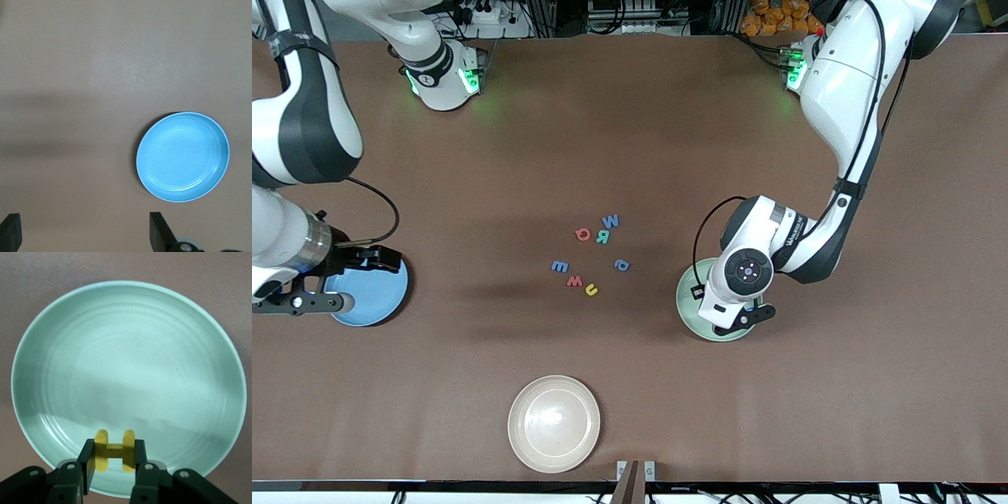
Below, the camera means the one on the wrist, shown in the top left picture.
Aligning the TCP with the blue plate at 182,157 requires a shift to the right.
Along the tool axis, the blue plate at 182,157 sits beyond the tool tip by 30.2 cm.
